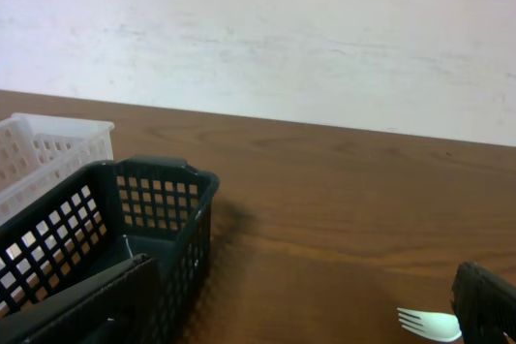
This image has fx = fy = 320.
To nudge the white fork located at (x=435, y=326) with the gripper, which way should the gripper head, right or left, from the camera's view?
Right
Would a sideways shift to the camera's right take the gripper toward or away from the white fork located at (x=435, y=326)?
Toward
